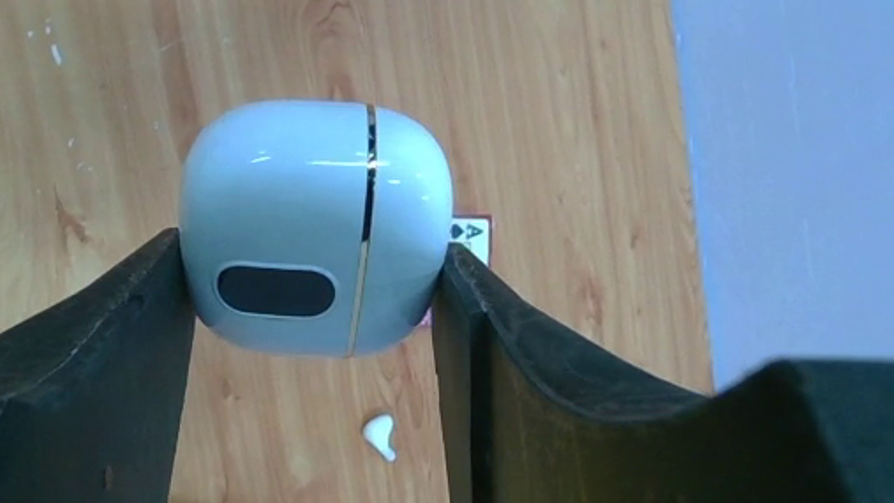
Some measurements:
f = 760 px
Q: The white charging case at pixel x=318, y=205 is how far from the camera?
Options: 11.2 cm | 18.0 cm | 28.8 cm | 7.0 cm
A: 11.2 cm
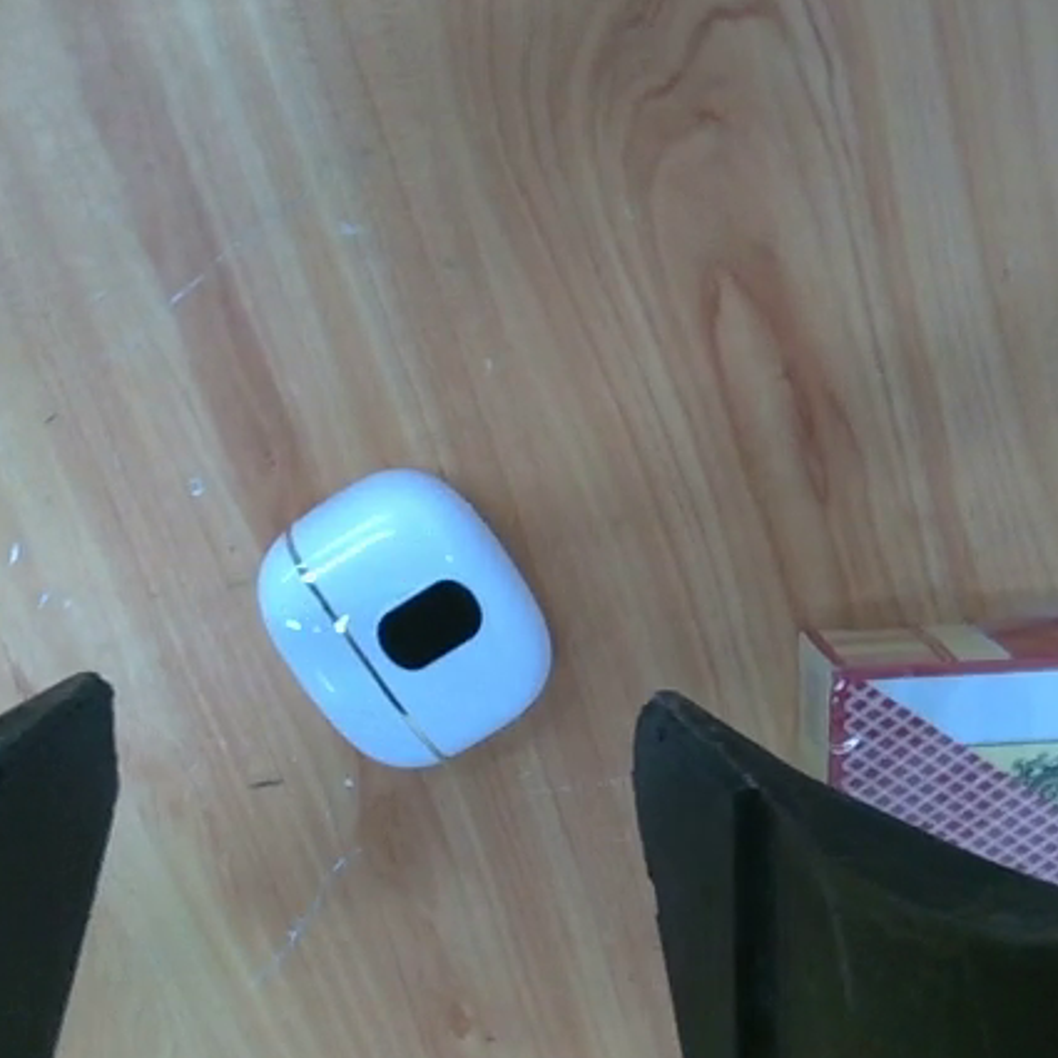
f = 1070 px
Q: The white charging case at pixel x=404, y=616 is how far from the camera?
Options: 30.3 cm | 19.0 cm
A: 19.0 cm
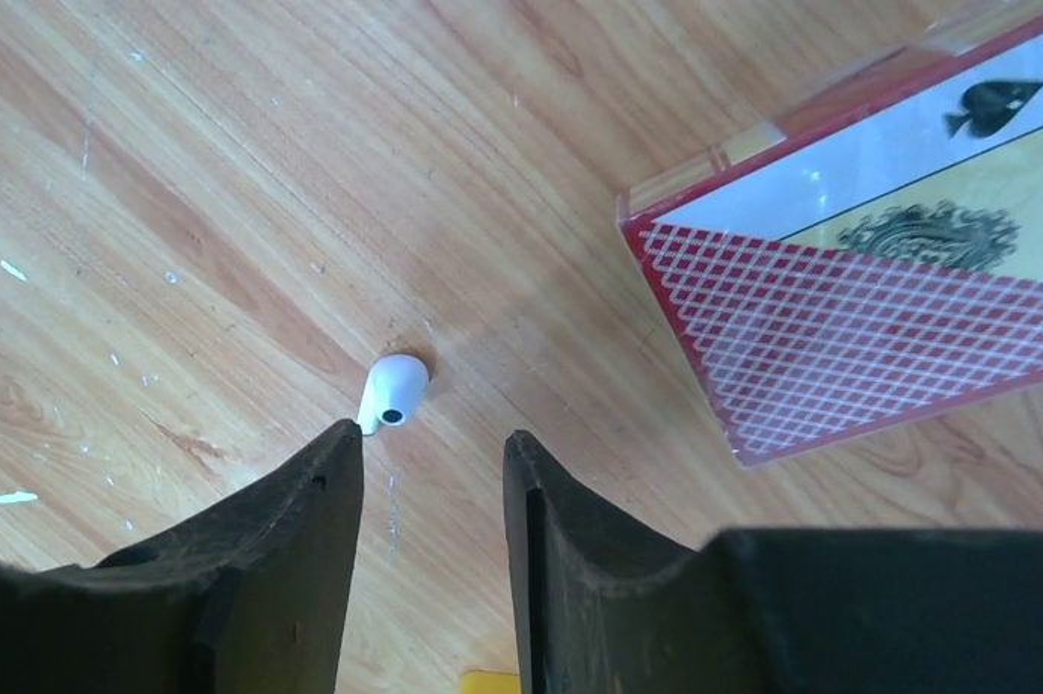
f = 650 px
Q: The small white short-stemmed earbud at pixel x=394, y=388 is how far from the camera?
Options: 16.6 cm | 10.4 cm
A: 16.6 cm
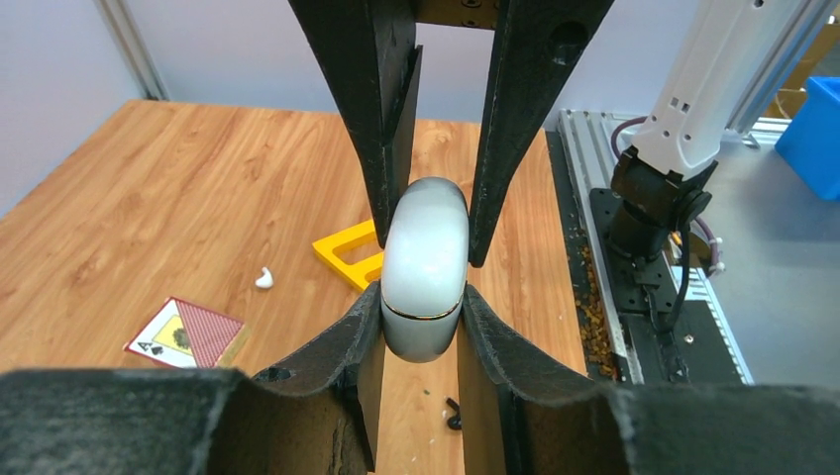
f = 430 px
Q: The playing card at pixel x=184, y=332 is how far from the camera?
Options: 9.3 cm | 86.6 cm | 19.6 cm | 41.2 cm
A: 41.2 cm
